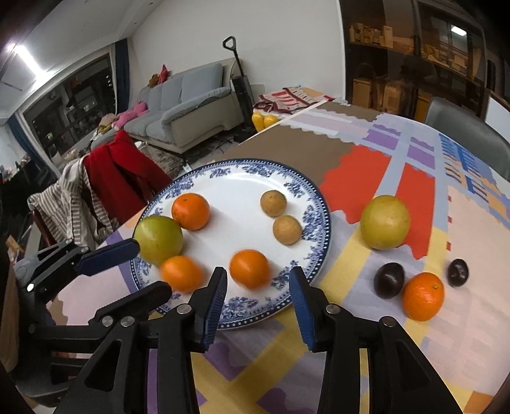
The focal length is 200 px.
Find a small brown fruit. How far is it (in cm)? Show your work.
Location: (286, 226)
Endpoints: (279, 216), (294, 242)
Span in the image = sqrt((294 - 279)^2 + (242 - 216)^2) = 30 px
Physical span: about 2.6 cm
Distance = focal length * physical span / span in the image = 200 * 2.6 / 30 = 17.3 cm
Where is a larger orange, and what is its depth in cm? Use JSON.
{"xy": [418, 291], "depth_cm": 10.1}
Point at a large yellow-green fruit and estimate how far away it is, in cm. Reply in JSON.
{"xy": [385, 222], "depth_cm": 13.6}
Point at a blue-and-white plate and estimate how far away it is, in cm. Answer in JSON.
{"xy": [232, 186], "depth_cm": 24.2}
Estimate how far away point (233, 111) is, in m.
1.793
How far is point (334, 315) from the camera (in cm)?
6.9
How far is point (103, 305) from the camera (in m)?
0.154
